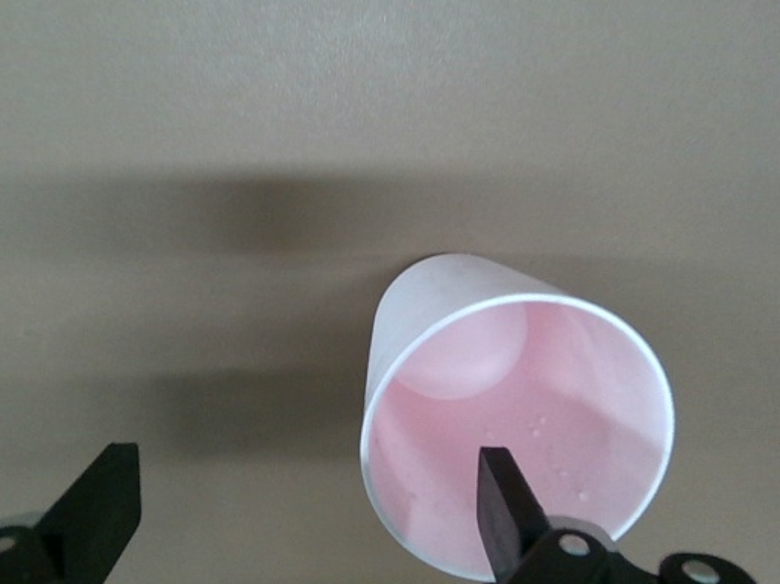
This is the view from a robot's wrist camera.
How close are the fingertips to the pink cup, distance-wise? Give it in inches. 3.3 in, roughly.
